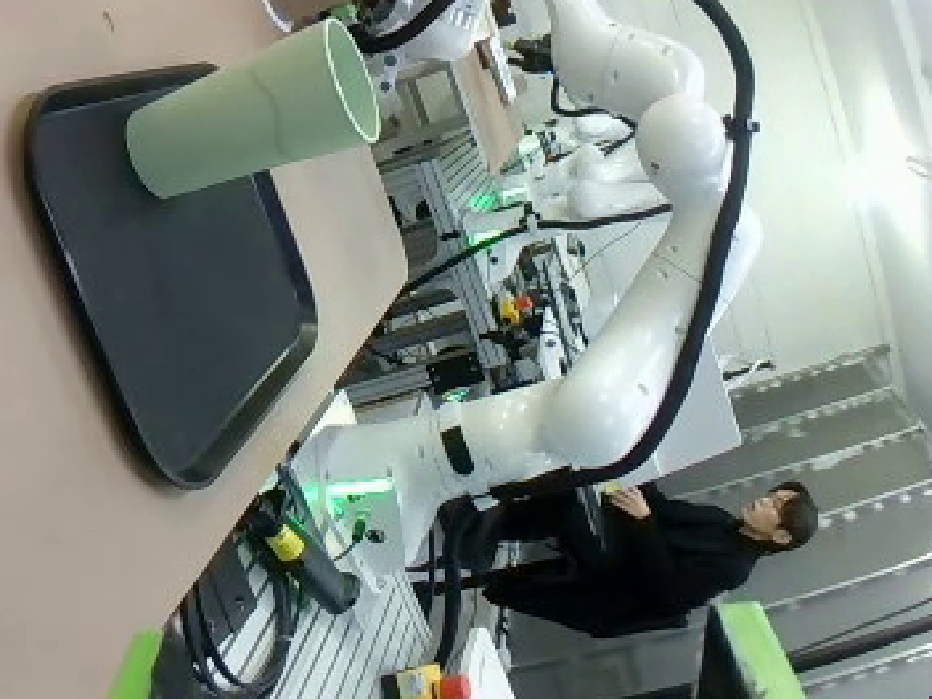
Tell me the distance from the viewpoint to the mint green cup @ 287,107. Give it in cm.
Approximately 58.7 cm.
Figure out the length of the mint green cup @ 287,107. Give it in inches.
Approximately 6.8 in.
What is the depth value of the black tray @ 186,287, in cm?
Approximately 65.8 cm.
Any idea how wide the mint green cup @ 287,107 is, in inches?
Approximately 2.7 in.
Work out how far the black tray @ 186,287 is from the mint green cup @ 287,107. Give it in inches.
Approximately 6.1 in.
